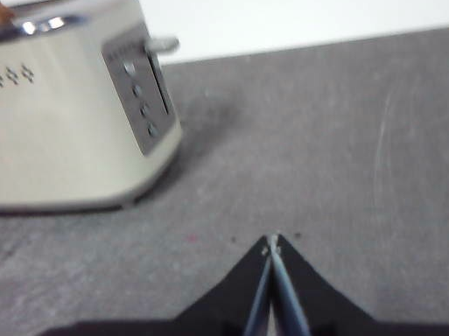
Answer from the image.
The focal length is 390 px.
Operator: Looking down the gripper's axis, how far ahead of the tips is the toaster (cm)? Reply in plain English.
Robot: Still 21.5 centimetres.
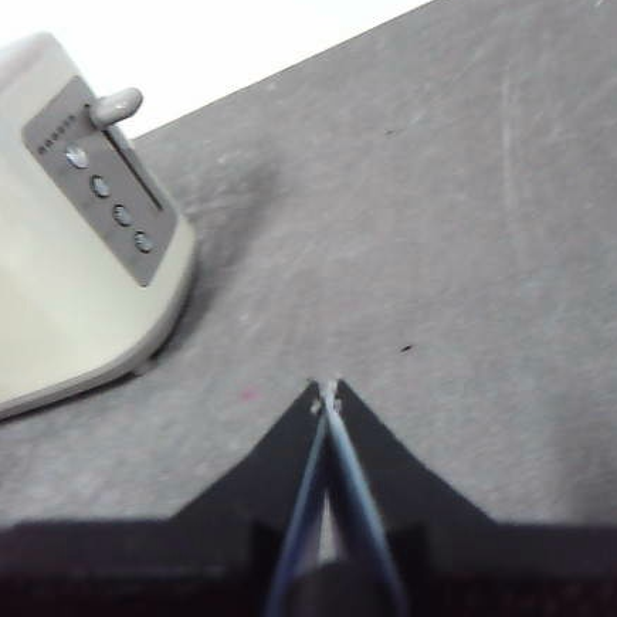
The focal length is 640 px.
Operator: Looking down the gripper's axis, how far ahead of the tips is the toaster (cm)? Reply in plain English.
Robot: Still 21.1 centimetres.
